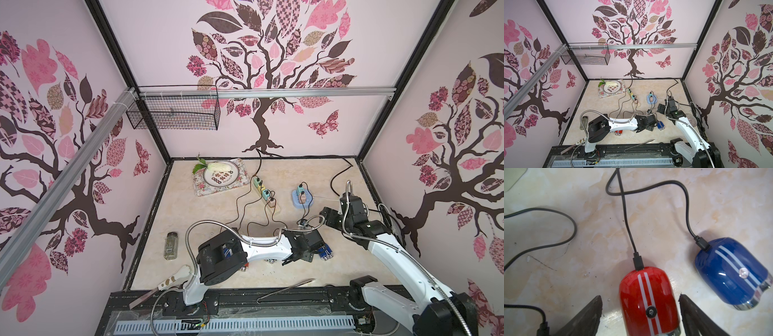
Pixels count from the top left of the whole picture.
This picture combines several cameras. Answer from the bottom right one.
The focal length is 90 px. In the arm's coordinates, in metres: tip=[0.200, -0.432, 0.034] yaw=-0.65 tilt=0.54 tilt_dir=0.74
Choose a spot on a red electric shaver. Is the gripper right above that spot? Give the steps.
Red electric shaver: pixel (648, 298)
Spot straight below the gripper: (639, 302)
Error right in the image ≈ 0.006 m
Error up in the image ≈ 0.010 m
Image right, in the arm's axes = (cos(yaw), sin(yaw)) = (cos(-0.65), sin(-0.65)) = (0.796, -0.605)
Image up, in the arm's axes = (-sin(yaw), cos(yaw)) = (0.605, 0.796)
Move = error right × image right + error up × image up = 0.006 × (0.796, -0.605) + 0.010 × (0.605, 0.796) = (0.011, 0.004) m
Target = tip + move = (0.200, -0.432) + (0.011, 0.004) = (0.211, -0.428) m
Distance to move = √(0.011² + 0.004²) = 0.012 m
Lined up (within 0.02 m)? 0.012 < 0.02, so yes
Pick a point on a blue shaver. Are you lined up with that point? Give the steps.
Blue shaver: pixel (731, 274)
Spot straight below the gripper: (639, 302)
Error right in the image ≈ 0.093 m
Error up in the image ≈ 0.027 m
Image right, in the arm's axes = (cos(yaw), sin(yaw)) = (cos(-0.65), sin(-0.65)) = (0.796, -0.605)
Image up, in the arm's axes = (-sin(yaw), cos(yaw)) = (0.605, 0.796)
Move = error right × image right + error up × image up = 0.093 × (0.796, -0.605) + 0.027 × (0.605, 0.796) = (0.090, -0.035) m
Target = tip + move = (0.200, -0.432) + (0.090, -0.035) = (0.290, -0.467) m
Distance to move = √(0.090² + (-0.035)²) = 0.097 m
Lined up (within 0.02 m)? 0.097 ≥ 0.02, so no
